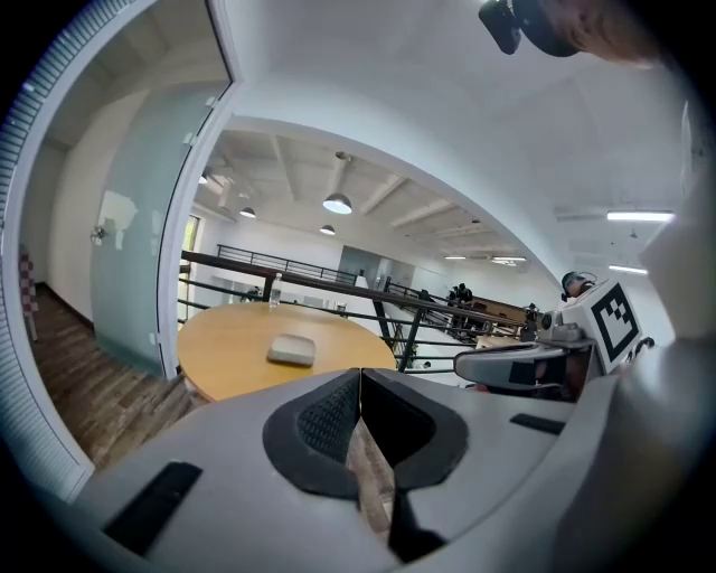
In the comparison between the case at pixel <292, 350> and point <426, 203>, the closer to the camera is the case at pixel <292, 350>.
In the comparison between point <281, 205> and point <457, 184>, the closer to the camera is point <457, 184>.
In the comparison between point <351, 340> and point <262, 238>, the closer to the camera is point <351, 340>.
